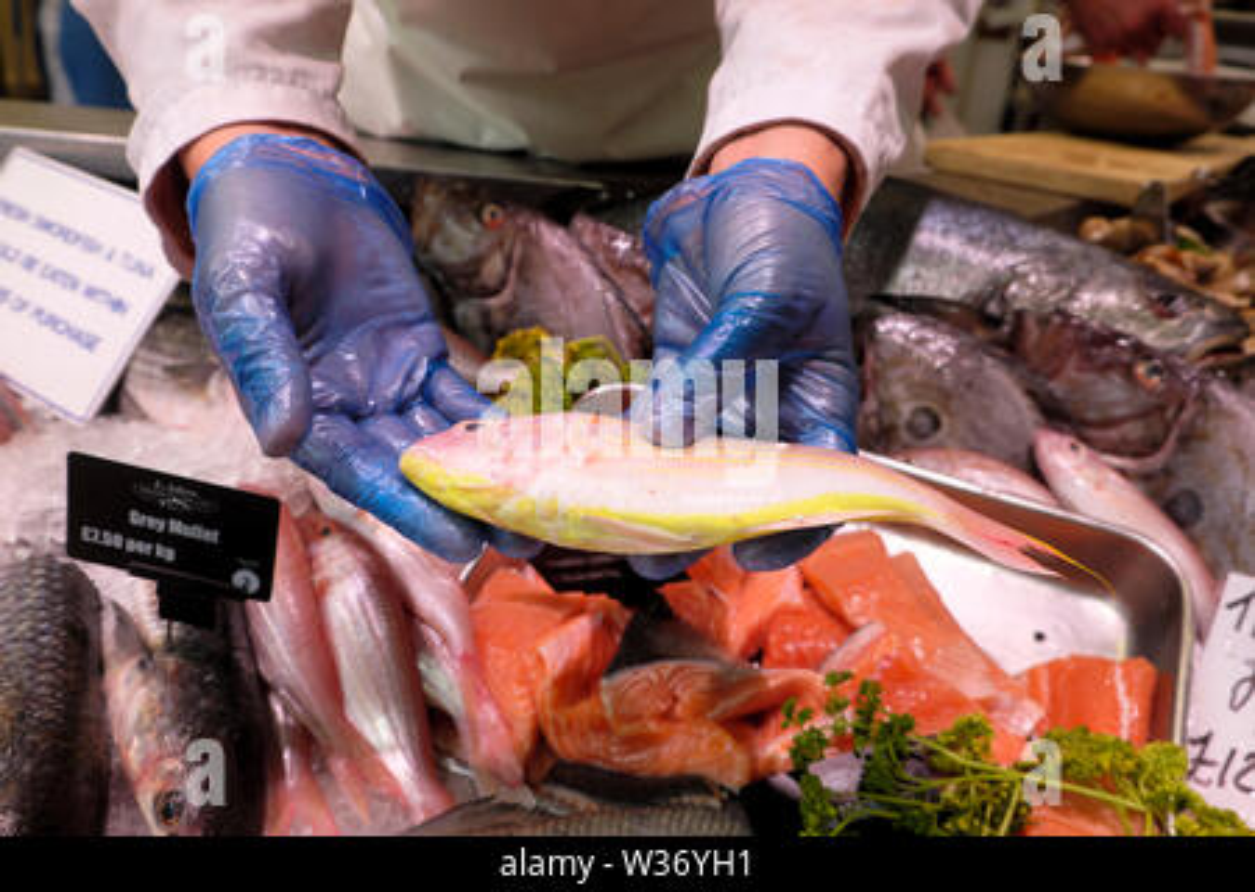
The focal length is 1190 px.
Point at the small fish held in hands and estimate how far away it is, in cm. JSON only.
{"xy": [676, 491], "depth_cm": 40.1}
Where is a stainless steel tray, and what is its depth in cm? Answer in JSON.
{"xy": [1063, 600], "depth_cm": 58.8}
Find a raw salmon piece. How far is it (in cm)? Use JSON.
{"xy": [676, 720], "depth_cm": 49.1}
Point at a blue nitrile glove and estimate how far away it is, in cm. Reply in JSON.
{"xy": [327, 324], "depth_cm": 47.5}
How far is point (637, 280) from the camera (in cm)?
65.4
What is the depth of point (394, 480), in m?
0.43
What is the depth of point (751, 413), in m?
0.45
